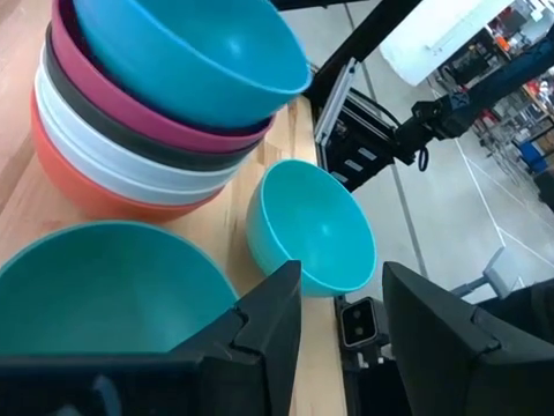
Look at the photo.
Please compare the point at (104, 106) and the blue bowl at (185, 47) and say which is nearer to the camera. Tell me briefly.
Should be the blue bowl at (185, 47).

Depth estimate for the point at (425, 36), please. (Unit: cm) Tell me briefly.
About 370.8 centimetres.

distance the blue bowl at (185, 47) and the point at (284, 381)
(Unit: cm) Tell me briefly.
Roughly 15.3 centimetres in a straight line.

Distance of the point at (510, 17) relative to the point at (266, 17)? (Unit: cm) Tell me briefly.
Somewhere around 491.6 centimetres.

